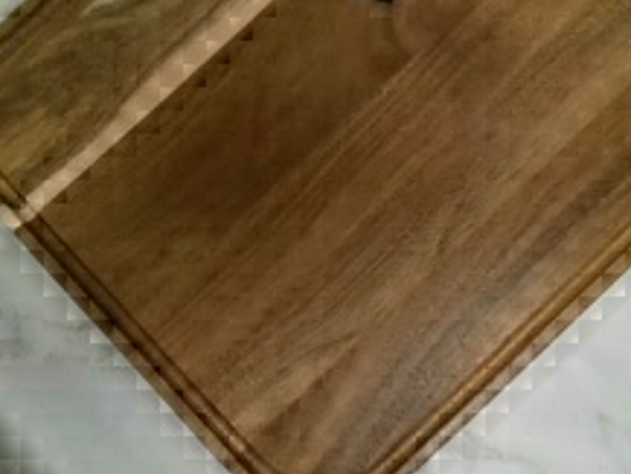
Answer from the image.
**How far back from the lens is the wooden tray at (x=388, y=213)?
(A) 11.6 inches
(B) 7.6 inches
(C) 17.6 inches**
C

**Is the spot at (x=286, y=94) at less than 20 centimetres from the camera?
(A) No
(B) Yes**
A

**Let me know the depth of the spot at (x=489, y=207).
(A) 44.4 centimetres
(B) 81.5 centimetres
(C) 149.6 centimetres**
A

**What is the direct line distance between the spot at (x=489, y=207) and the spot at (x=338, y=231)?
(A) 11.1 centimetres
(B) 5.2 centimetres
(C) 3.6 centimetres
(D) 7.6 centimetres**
D

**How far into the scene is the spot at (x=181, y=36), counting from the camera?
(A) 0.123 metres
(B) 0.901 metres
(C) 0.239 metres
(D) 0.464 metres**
D

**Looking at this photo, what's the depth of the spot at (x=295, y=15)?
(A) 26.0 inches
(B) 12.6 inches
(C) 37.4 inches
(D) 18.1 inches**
D

